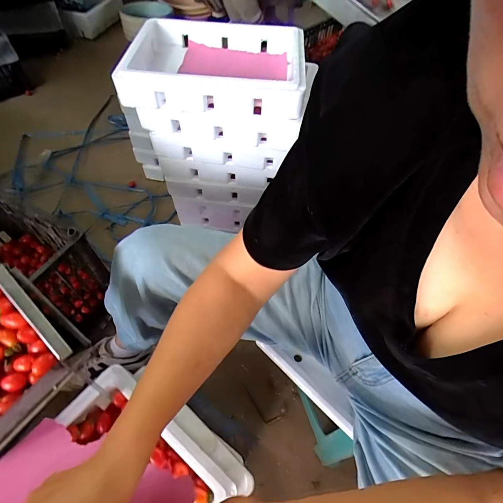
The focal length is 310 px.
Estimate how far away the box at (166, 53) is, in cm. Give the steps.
Edge pixels: (114, 69), (306, 83)
Actual span ≈ 39.8 cm
Span in the image = √((306 - 114)² + (83 - 69)²) = 193 px
Depth = focal length × actual span / span in the image = 310 × 39.8 / 193 = 63.9 cm
